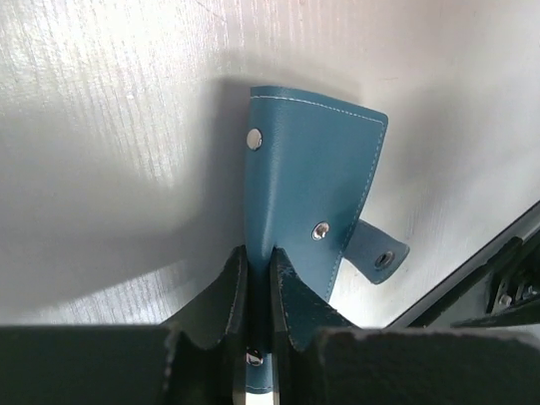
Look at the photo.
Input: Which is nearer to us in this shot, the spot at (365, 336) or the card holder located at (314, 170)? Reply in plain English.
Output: Looks like the spot at (365, 336).
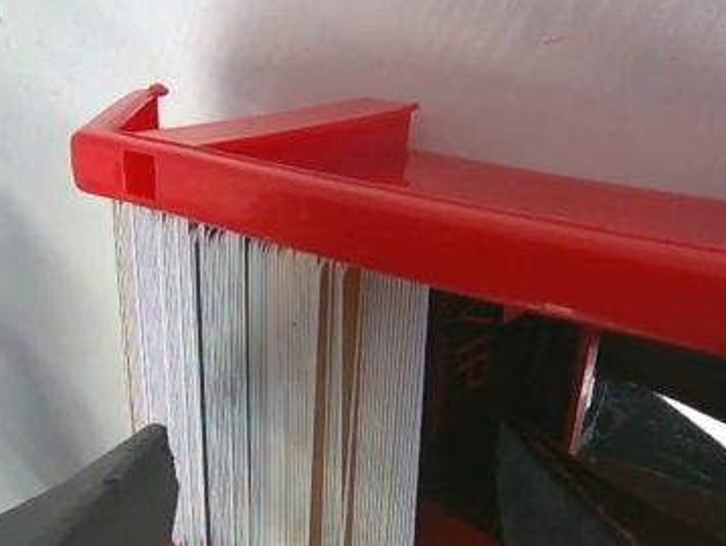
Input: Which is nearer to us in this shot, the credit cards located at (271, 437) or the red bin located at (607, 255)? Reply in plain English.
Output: Looks like the red bin.
